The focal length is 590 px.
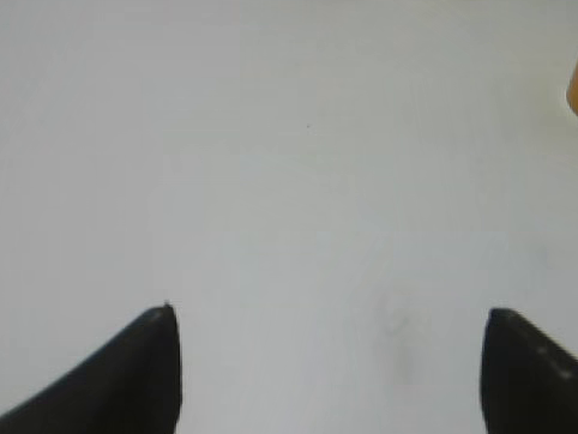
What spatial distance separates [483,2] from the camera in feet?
1.576

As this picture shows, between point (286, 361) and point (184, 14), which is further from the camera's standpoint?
point (184, 14)

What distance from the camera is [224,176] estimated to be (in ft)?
1.321

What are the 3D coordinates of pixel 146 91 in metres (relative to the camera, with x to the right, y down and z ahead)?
(-0.107, -0.094, 0.447)

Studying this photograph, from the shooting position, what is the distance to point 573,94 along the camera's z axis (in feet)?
1.346

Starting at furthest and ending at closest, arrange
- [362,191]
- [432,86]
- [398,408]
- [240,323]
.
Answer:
[432,86]
[362,191]
[240,323]
[398,408]

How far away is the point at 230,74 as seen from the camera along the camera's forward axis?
1.481 ft

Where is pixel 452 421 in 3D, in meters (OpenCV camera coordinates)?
(0.086, 0.107, 0.313)

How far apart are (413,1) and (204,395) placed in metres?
0.351

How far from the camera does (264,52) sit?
1.518ft

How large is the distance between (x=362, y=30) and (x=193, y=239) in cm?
22.3

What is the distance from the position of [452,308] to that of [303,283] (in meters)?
0.089

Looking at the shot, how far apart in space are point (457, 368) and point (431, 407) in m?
0.026

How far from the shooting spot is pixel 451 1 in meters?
0.483

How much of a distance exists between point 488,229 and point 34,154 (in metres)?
0.313

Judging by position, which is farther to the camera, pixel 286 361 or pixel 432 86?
pixel 432 86

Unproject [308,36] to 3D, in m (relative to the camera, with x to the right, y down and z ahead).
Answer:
(0.016, -0.145, 0.470)

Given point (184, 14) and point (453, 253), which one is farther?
point (184, 14)

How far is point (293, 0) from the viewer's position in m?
0.493

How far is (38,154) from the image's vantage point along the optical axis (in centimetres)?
42.1

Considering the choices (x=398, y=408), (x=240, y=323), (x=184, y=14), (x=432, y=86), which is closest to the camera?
(x=398, y=408)

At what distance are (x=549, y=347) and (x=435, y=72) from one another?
1.230ft

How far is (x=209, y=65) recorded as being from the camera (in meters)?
0.458
